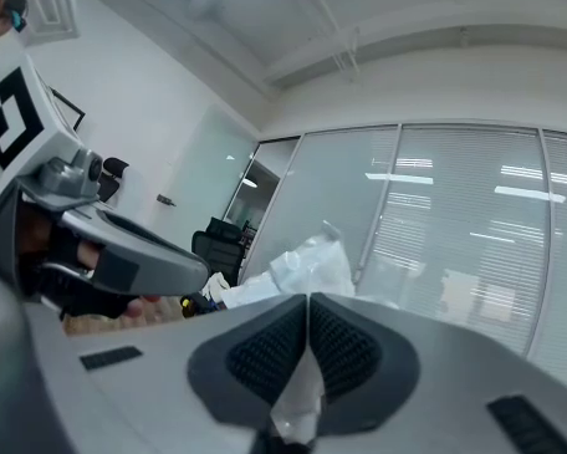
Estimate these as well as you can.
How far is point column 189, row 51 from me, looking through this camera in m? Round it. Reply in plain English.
Point column 189, row 51 appears at a camera distance of 1.7 m.

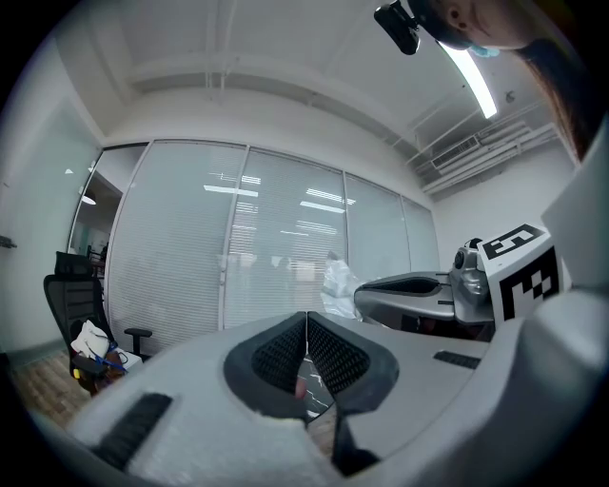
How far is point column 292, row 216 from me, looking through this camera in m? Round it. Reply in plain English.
Point column 292, row 216 appears at a camera distance of 1.3 m.

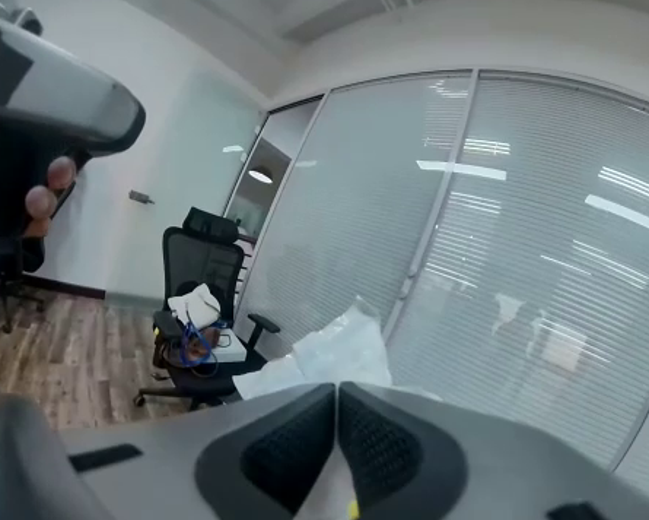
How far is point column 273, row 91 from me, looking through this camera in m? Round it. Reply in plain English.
Point column 273, row 91 appears at a camera distance of 2.1 m.

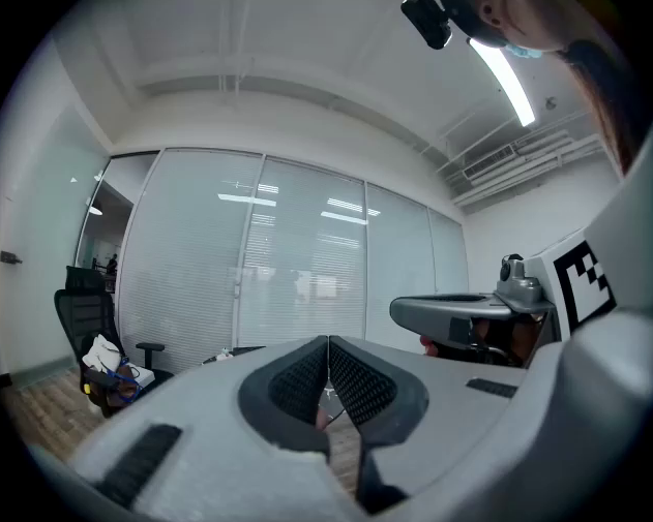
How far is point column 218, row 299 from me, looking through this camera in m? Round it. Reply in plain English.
Point column 218, row 299 appears at a camera distance of 1.0 m.

